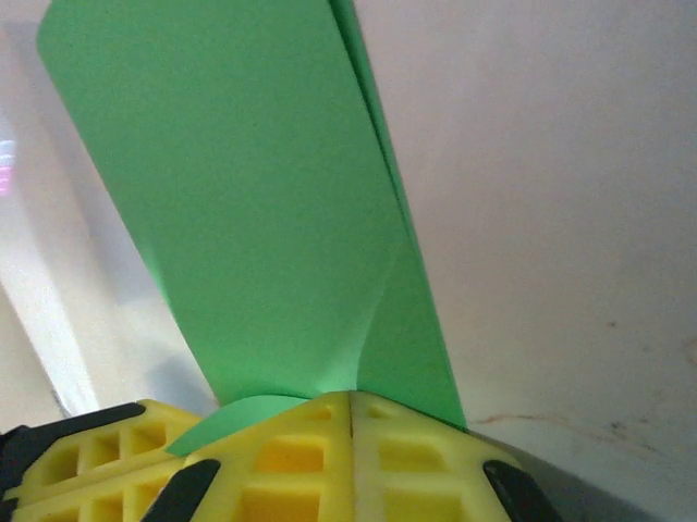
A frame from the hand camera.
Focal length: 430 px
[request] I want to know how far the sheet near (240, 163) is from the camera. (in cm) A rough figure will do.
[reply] 9 centimeters, roughly.
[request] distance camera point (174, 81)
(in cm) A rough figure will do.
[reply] It's roughly 9 centimeters from the lens.
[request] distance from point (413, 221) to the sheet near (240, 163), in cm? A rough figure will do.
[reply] roughly 4 centimeters
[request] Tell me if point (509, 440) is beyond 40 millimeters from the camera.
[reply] yes
